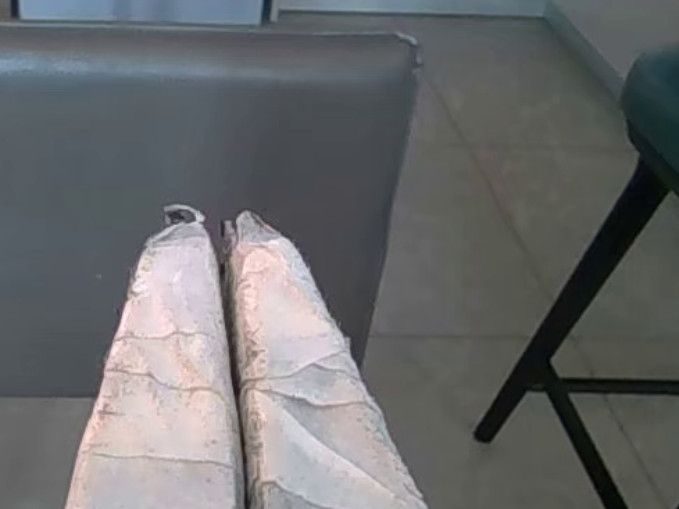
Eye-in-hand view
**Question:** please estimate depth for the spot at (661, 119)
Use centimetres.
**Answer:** Depth: 94.7 cm.

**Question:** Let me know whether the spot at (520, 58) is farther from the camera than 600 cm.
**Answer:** No.

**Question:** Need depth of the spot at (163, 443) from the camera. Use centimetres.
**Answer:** 9.0 cm from the camera.

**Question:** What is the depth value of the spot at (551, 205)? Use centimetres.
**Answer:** Somewhere near 188.8 cm.

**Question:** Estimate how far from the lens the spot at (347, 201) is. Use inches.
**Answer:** 20.5 in.

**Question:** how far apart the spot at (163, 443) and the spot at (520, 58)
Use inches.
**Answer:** Close to 95.1 in.

